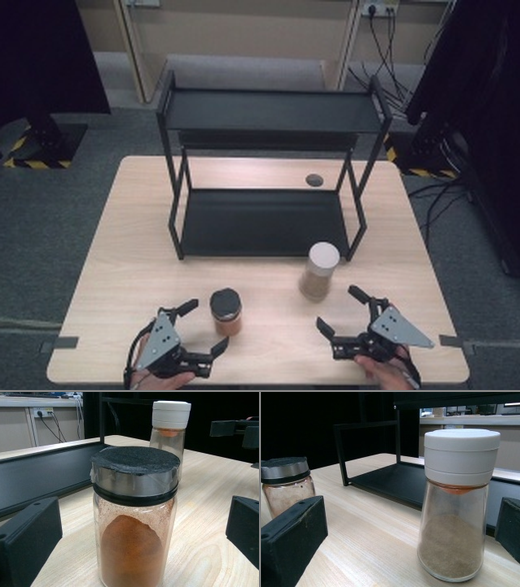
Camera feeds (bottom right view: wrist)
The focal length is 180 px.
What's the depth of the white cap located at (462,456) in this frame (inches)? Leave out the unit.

5.1

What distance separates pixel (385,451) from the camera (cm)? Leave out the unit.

161.4

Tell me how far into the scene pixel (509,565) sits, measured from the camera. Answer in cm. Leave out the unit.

18.3

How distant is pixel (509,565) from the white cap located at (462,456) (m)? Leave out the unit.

0.138

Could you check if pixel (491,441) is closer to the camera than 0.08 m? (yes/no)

no

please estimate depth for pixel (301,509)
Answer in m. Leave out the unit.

0.077

